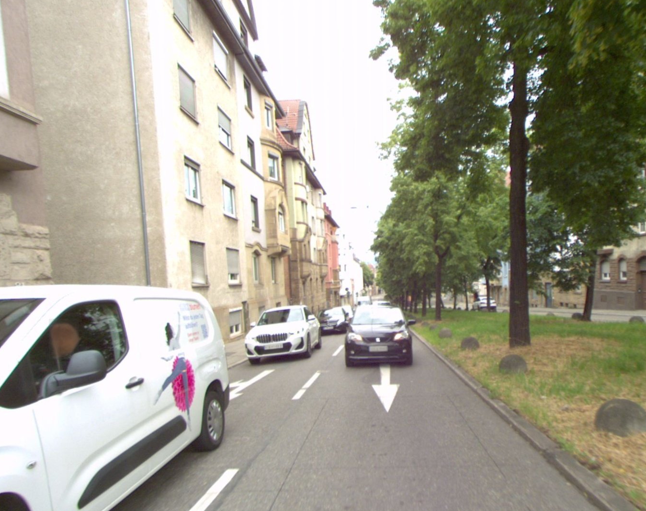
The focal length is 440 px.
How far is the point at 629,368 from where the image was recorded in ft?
20.3

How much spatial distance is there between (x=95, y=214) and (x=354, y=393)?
1136 centimetres

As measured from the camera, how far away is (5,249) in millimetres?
8929

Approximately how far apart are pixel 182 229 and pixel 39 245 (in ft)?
21.7

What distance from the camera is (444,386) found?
7.81 m

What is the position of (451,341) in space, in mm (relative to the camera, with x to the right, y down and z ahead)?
(4253, 2794, 13594)

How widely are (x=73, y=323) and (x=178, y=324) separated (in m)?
1.57

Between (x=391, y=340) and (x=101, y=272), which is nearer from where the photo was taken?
(x=391, y=340)

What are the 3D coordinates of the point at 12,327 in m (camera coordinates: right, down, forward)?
(-1.81, 0.44, 2.79)

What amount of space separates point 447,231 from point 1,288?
17448 mm

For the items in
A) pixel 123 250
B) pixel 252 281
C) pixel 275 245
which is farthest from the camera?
pixel 275 245

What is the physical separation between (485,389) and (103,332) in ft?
18.5

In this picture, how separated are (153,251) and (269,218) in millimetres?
13288

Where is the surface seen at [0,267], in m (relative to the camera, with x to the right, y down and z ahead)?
(-5.79, 0.27, 8.76)

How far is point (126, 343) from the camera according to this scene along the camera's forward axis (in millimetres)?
3556

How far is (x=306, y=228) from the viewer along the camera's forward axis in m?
38.7

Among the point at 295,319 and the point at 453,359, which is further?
the point at 295,319

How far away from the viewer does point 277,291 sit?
29402mm

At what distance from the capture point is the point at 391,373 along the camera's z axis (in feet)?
31.4

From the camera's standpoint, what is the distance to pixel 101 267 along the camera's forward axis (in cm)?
1508

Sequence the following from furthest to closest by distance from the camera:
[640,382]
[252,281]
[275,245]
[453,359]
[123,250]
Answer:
[275,245]
[252,281]
[123,250]
[453,359]
[640,382]

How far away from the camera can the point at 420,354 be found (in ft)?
41.6

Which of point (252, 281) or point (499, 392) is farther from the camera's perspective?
point (252, 281)
